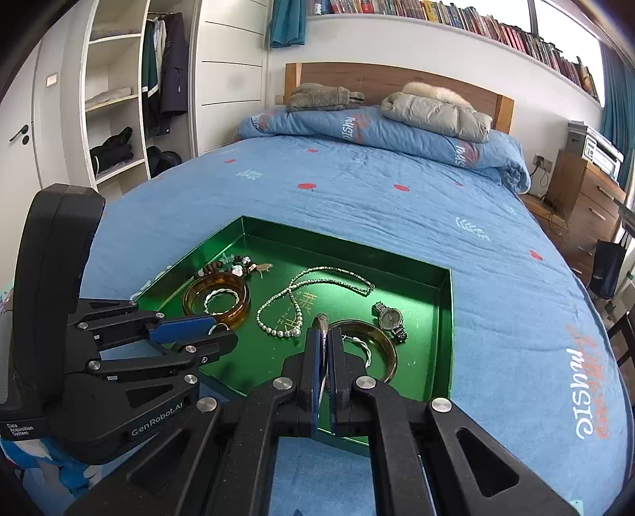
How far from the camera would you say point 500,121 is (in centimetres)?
100.1

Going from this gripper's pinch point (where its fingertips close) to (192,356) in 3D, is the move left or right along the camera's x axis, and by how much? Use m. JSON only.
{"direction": "left", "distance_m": 0.076}

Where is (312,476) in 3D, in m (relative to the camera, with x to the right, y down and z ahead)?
(-0.008, 0.145, 0.127)

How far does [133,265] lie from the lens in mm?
291

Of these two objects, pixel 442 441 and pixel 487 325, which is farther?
pixel 487 325

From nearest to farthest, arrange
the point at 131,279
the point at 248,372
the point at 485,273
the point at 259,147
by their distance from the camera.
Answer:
1. the point at 248,372
2. the point at 131,279
3. the point at 485,273
4. the point at 259,147

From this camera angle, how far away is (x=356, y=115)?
3.340 ft

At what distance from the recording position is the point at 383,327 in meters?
0.223

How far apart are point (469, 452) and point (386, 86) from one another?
1.708m

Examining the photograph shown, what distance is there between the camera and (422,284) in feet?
0.947

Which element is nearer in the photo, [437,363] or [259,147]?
[437,363]

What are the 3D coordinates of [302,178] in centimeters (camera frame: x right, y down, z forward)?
(-5.2, -23.5, 58.8)

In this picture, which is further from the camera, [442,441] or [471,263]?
[471,263]

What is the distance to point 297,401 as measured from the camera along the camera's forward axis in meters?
0.069

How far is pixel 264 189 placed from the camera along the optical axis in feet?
1.696

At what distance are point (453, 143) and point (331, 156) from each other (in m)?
0.598

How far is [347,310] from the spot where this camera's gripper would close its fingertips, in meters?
0.127

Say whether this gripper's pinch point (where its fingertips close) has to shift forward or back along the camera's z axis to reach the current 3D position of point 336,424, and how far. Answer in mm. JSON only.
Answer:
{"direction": "back", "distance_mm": 69}

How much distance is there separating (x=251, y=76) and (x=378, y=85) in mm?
916

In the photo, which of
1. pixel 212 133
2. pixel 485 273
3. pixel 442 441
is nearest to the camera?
pixel 442 441

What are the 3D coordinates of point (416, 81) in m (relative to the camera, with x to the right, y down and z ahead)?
(0.580, -1.175, 1.094)

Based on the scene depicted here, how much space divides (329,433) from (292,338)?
10.7 cm

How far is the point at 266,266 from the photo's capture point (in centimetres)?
29.4

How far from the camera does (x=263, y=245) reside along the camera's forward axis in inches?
13.26

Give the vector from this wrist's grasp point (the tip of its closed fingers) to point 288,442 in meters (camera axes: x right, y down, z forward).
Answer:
(-0.027, 0.090, 0.018)

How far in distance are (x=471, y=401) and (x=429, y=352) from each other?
67mm

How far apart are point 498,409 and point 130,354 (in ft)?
1.217
